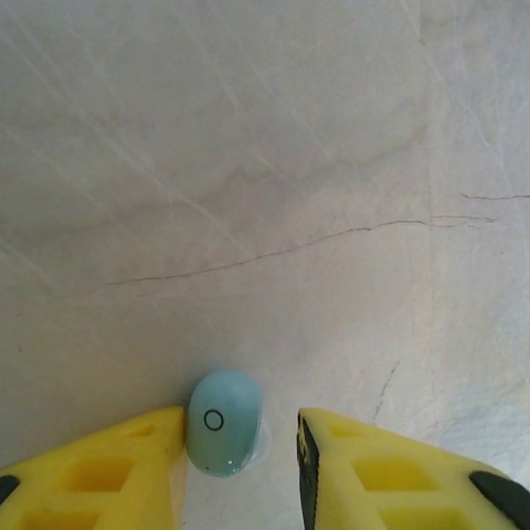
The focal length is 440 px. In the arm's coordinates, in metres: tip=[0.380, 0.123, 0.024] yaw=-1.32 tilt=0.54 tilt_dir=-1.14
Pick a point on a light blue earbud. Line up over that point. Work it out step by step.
Light blue earbud: pixel (224, 411)
Spot straight below the gripper: (242, 430)
Offset right in the image ≈ -0.004 m
Offset up in the image ≈ 0.007 m
Image right, in the arm's axes = (cos(yaw), sin(yaw)) = (cos(-1.32), sin(-1.32)) = (0.248, -0.969)
Image up, in the arm's axes = (-sin(yaw), cos(yaw)) = (0.969, 0.248)
Move = offset right × image right + offset up × image up = -0.004 × (0.248, -0.969) + 0.007 × (0.969, 0.248) = (0.006, 0.006) m
Goal = tip + move = (0.380, 0.123) + (0.006, 0.006) = (0.386, 0.129) m
Distance to move = √(0.006² + 0.006²) = 0.008 m
Lined up before the move (within 0.02 m)? 0.008 < 0.02, so yes
